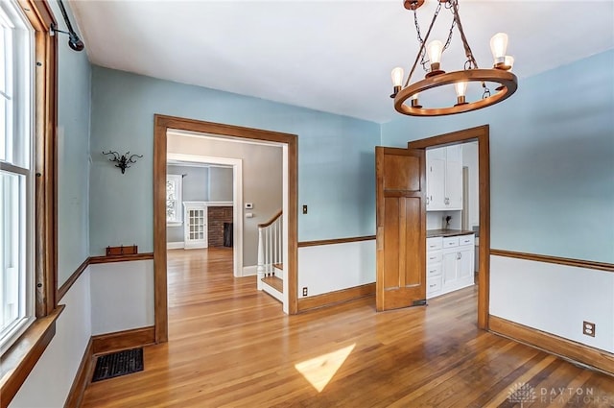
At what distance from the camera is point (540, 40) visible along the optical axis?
2.06m

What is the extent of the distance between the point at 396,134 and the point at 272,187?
250cm

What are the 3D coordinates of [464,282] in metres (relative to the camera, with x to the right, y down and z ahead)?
(2.44, 1.22, 4.40)

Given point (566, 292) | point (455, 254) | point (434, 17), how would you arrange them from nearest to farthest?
1. point (434, 17)
2. point (566, 292)
3. point (455, 254)

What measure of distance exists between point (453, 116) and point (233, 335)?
3.33 metres

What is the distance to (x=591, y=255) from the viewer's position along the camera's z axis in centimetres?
227

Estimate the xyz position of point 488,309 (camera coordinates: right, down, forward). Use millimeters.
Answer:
(1851, 1074, 2896)

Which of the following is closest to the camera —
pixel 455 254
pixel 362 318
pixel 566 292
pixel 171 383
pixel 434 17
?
pixel 434 17

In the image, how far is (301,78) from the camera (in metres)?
2.64

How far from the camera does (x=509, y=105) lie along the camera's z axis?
275 centimetres

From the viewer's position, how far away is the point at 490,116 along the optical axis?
2898 mm

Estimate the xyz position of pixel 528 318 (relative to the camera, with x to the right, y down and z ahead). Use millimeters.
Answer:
(2045, 1056, 2631)

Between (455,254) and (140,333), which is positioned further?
(455,254)

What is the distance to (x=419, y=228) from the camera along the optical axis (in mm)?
3648

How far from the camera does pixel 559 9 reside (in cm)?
171

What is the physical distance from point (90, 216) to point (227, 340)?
1.61 m

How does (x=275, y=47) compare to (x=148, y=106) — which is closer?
(x=275, y=47)

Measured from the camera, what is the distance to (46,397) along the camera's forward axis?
124 centimetres

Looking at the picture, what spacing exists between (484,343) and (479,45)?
99.6 inches

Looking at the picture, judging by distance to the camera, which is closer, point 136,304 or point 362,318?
point 136,304

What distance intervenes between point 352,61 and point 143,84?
6.15 feet

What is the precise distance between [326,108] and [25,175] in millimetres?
2915

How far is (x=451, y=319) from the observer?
316cm
